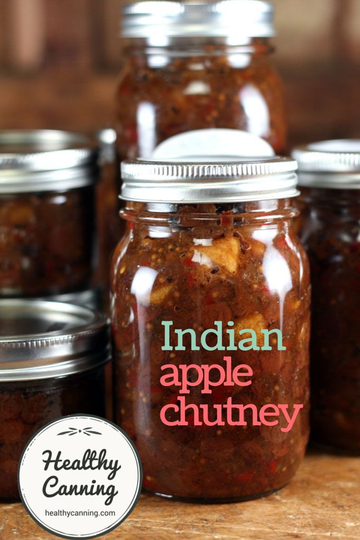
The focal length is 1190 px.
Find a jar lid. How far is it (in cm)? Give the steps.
Pixel: (208, 181)
Endpoints: (122, 182), (296, 178)
Size in pixels = sqrt((296 - 122)^2 + (182 - 178)^2) = 174 px
Real size: about 6.9 cm
Depth = focal length * real size / size in pixels = 1190 * 6.9 / 174 = 47.2 cm
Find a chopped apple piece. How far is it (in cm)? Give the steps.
Pixel: (223, 252)
Endpoints: (196, 245), (239, 258)
Size in pixels = sqrt((239 - 196)^2 + (258 - 245)^2) = 45 px
Real size: about 1.7 cm
Depth = focal length * real size / size in pixels = 1190 * 1.7 / 45 = 45.0 cm
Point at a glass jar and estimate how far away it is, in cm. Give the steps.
Pixel: (197, 293)
Endpoints: (205, 163), (214, 501)
Size in pixels = sqrt((214 - 205)^2 + (501 - 163)^2) = 338 px
Real size: about 13.7 cm
Depth = focal length * real size / size in pixels = 1190 * 13.7 / 338 = 48.2 cm
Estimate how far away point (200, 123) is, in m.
0.557
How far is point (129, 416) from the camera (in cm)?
50.1
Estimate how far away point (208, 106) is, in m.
0.557
